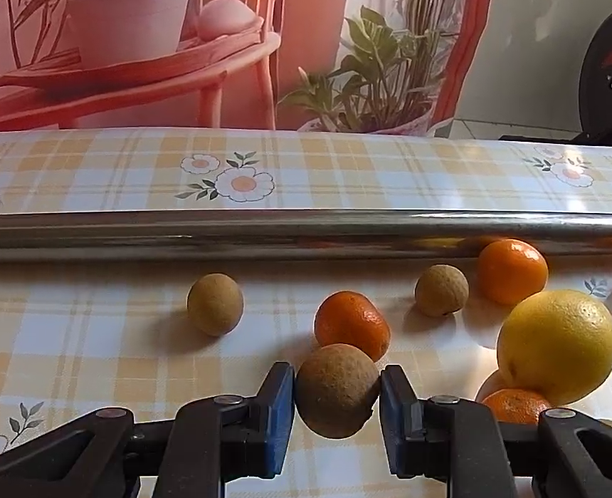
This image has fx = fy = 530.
Depth-wise, of the pole at <200, 229> and the brown fruit at <336, 390>, the nearer is the brown fruit.
Depth-wise, of the spot at <111, 330> and the spot at <326, 359>, the nearer is the spot at <326, 359>.
Depth-wise, of the spot at <252, 367> and the spot at <503, 172>, the nearer is the spot at <252, 367>.
Depth-wise, of the spot at <107, 95> and the spot at <196, 382>, the nearer is the spot at <196, 382>.
